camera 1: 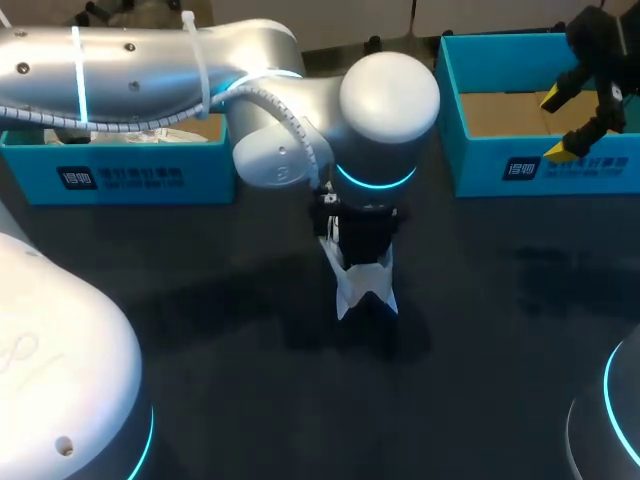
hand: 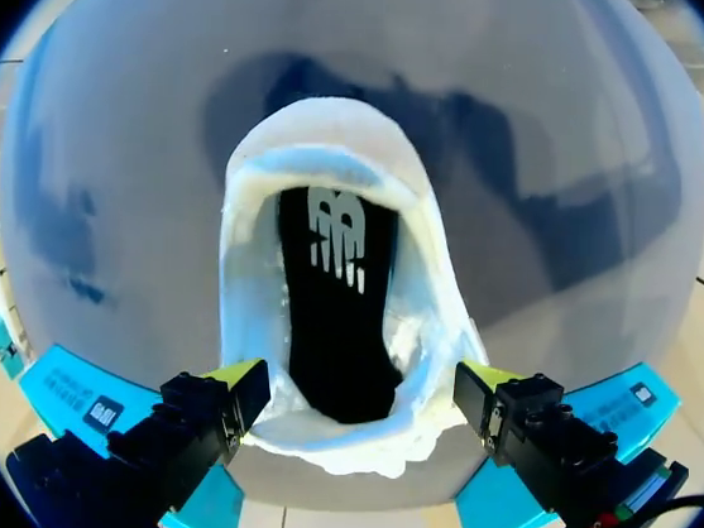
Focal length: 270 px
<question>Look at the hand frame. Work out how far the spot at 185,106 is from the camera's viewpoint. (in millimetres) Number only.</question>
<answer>147</answer>
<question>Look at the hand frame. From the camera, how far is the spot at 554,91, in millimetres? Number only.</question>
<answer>137</answer>
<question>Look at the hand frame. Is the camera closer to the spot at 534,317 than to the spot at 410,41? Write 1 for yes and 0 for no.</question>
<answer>0</answer>
